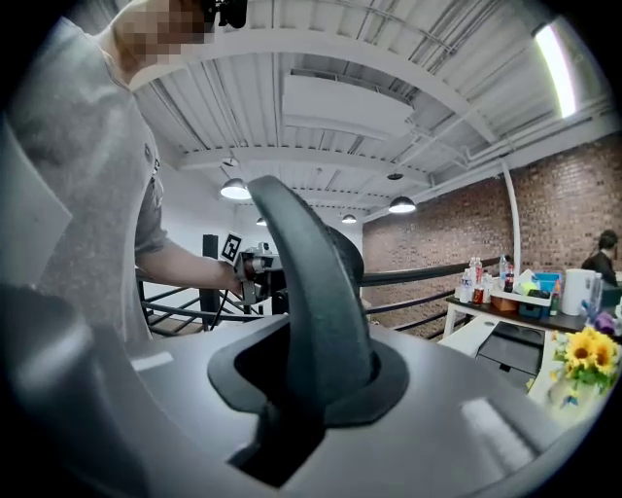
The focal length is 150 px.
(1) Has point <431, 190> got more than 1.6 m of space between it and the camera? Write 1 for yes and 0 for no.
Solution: 1
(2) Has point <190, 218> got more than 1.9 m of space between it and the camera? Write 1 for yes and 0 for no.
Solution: 1
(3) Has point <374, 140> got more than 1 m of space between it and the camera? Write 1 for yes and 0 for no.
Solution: 1
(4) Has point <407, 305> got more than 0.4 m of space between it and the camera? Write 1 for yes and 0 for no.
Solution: 1
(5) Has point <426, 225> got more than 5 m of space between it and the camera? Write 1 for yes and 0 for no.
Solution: 0
